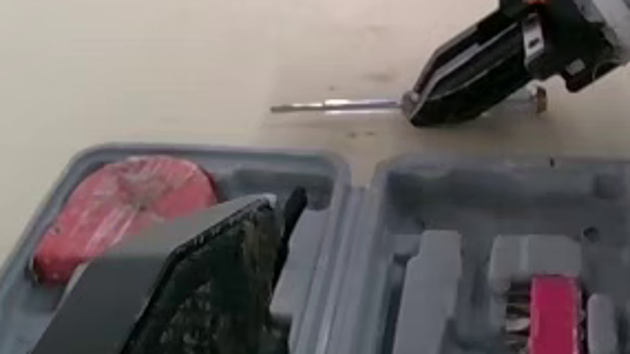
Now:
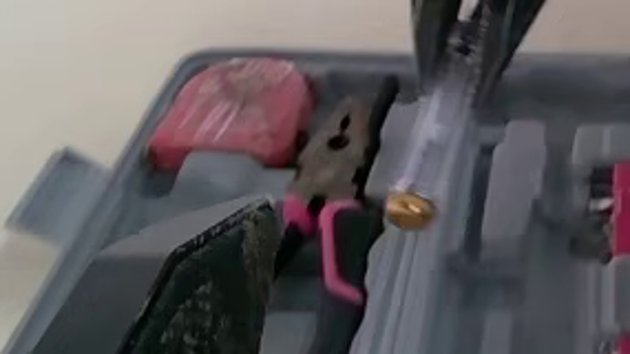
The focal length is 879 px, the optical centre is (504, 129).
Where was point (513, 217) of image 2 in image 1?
[426, 340]
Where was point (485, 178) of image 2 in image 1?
[398, 293]
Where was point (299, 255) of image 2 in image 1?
out of view
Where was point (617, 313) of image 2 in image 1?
out of view
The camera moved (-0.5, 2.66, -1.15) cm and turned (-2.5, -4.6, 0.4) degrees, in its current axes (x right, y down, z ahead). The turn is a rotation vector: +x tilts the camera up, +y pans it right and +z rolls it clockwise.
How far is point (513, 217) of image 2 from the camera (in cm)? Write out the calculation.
Same point in image 1: (426, 340)
Lens distortion: small
With the camera's turn undone = (426, 340) rotated by (2.5, 4.6, -0.4) degrees = (499, 299)
Parallax in y = 299 - 217 = 82 px
Pixels from centre = 299 - 129 = 170 px
Depth = (focal length × move down - pixels from centre × move ahead) / parallax = (879 × 2.66 - 170 × (-1.15)) / 82 = (2338.14 - (-195.5)) / 82 = 2533.64 / 82 = 30.9 cm
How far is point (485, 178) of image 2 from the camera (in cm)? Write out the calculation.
Same point in image 1: (398, 293)
Lens distortion: small
With the camera's turn undone = (398, 293) rotated by (2.5, 4.6, -0.4) degrees = (471, 253)
Parallax in y = 253 - 178 = 75 px
Pixels from centre = 253 - 129 = 124 px
Depth = (focal length × move down - pixels from centre × move ahead) / parallax = (879 × 2.66 - 124 × (-1.15)) / 75 = (2338.14 - (-142.6)) / 75 = 2480.74 / 75 = 33.1 cm
